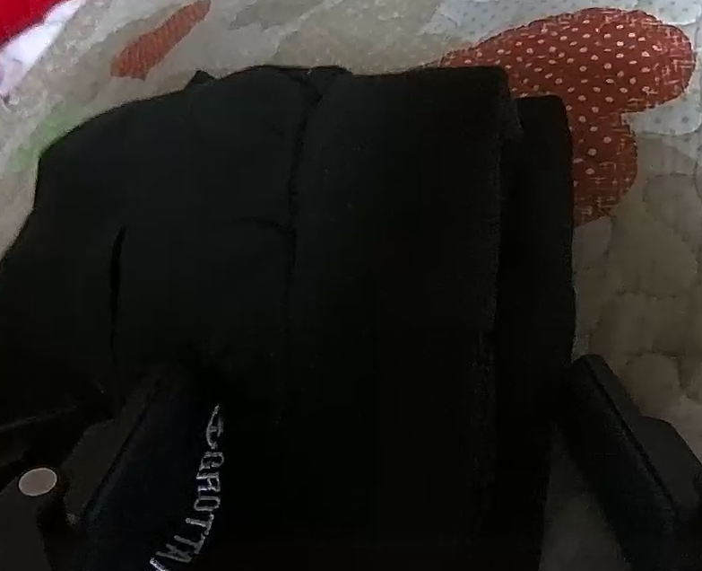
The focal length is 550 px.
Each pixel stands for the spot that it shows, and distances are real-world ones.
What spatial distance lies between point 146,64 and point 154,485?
323mm

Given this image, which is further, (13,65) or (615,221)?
(13,65)

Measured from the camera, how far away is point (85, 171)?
0.15 meters

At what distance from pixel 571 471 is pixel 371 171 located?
0.07m

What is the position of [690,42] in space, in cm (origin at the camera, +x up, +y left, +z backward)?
(7.1, -10.4, -13.3)

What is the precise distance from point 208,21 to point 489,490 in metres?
0.33

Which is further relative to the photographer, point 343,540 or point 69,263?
point 69,263

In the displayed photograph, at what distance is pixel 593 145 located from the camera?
135 millimetres

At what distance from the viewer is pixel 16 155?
374mm

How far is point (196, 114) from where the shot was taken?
12.9cm

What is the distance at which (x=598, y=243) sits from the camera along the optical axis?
123 millimetres

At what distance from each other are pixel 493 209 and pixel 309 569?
0.08 meters

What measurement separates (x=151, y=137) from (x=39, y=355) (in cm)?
6.8

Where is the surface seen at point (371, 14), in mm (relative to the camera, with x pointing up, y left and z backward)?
(118, -9, -222)

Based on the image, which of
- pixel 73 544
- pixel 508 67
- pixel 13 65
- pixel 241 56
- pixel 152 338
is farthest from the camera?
pixel 13 65

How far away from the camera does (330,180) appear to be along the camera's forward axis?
0.354ft

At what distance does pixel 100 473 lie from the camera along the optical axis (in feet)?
0.25

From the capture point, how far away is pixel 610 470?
0.276 feet

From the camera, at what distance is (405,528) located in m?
0.09

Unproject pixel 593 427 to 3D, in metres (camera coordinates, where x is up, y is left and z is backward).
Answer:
(-0.026, -0.043, -0.090)

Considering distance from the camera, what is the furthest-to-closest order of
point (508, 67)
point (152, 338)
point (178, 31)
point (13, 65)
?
1. point (13, 65)
2. point (178, 31)
3. point (508, 67)
4. point (152, 338)

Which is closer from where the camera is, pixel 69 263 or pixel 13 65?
pixel 69 263

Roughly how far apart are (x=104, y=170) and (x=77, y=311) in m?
0.04
